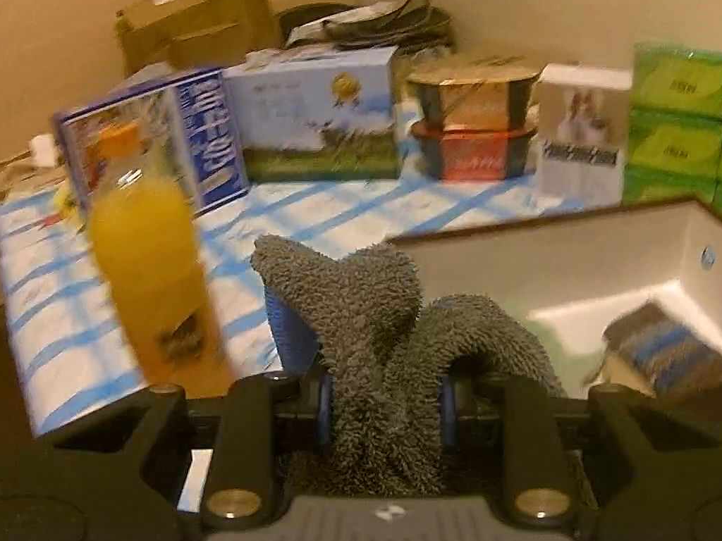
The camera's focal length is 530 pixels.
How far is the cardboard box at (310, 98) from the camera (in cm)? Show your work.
Actual size ~ 22.7 cm
Opposite edges: (309, 46), (314, 178)
Size in the image = sqrt((314 - 309)**2 + (178 - 46)**2) = 132 px
Depth = focal length * actual size / size in the image = 530 * 22.7 / 132 = 91.1 cm
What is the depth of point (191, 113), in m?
0.766
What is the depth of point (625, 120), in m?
0.661
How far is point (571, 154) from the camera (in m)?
0.723
